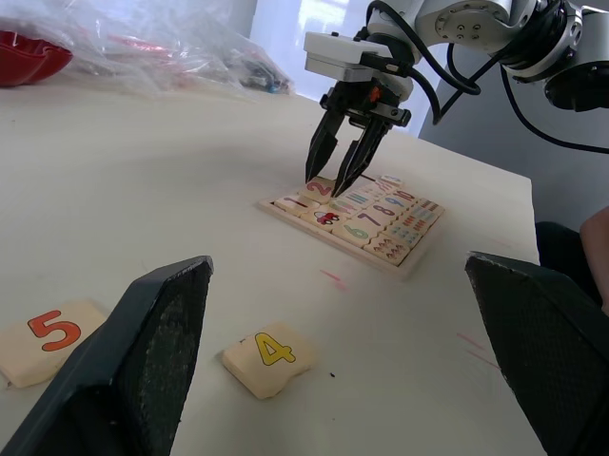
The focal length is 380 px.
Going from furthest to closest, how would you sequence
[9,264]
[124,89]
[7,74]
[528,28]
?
[124,89] → [7,74] → [528,28] → [9,264]

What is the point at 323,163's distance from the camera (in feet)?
1.184

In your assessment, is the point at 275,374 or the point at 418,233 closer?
the point at 275,374

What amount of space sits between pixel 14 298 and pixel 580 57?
0.438 m

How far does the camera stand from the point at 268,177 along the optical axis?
359 mm

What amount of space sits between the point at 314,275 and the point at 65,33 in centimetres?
48.6

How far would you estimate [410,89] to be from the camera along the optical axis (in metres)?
0.306

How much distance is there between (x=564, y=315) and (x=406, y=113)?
0.261 meters

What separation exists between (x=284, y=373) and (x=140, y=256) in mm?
102

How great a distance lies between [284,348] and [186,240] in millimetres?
97

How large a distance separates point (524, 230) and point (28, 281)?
0.460 meters

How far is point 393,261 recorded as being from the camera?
264mm

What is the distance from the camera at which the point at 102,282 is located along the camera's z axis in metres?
0.172

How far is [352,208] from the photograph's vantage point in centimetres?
33.4

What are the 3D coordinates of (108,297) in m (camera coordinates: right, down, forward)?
(-0.088, 0.030, 0.164)

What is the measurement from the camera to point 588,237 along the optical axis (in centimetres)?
93.5

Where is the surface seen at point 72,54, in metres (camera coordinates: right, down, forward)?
(-0.299, -0.223, 0.470)

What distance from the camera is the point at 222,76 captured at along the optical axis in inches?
27.82

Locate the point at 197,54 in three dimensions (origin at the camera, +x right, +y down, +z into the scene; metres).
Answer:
(-0.196, -0.311, 0.662)

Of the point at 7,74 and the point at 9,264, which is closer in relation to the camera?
the point at 9,264

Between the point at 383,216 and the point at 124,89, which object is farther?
the point at 124,89

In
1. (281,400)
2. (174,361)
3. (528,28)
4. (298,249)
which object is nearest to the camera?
(174,361)

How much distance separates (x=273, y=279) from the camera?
21.1 centimetres
